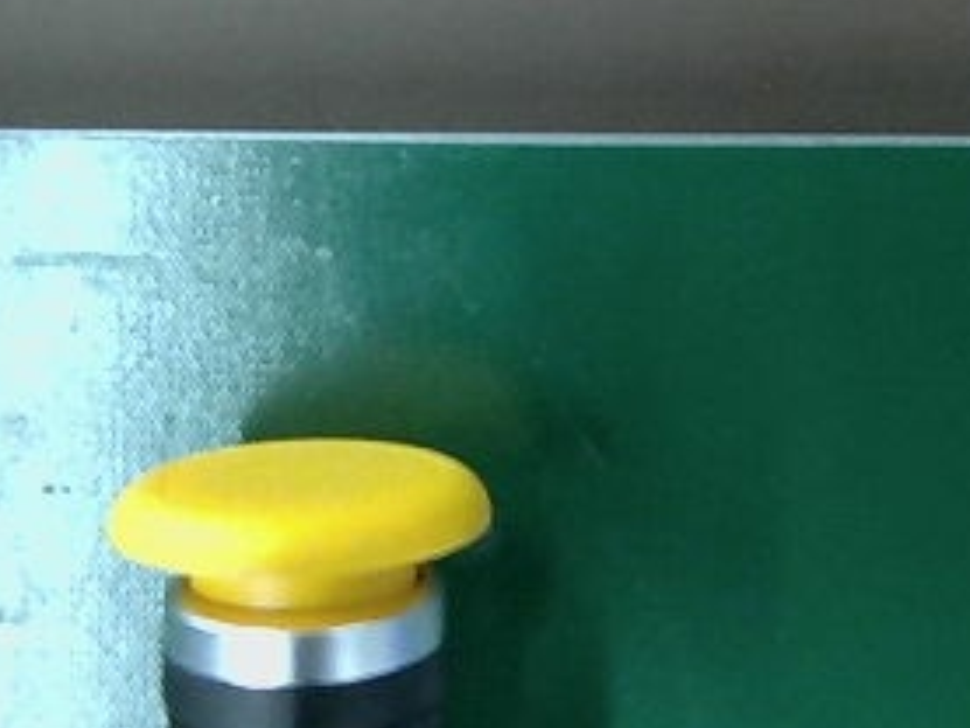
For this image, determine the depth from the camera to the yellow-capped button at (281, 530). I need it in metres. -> 0.169 m
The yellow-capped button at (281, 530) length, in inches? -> 1.6 in
